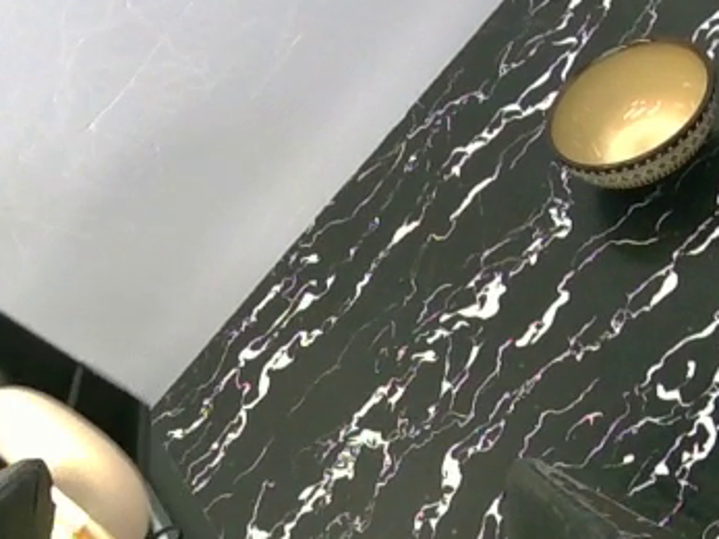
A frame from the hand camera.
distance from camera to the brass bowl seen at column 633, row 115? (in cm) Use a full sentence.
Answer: From the viewpoint of this photo, the brass bowl seen at column 633, row 115 is 58.1 cm away.
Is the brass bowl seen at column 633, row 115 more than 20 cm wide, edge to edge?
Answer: no
